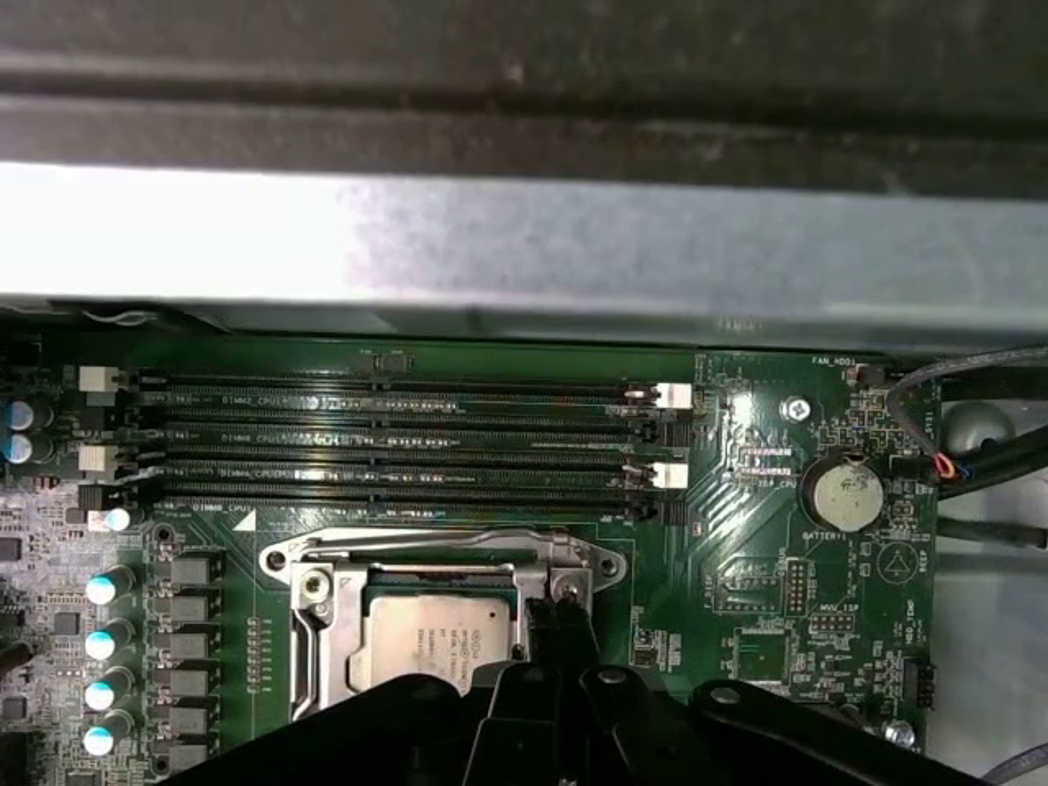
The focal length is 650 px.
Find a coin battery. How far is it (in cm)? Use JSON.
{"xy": [849, 492], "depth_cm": 18.1}
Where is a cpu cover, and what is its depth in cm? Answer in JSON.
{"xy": [442, 554], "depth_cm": 18.1}
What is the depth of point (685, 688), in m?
0.187
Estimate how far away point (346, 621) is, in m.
0.177
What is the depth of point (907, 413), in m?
0.187
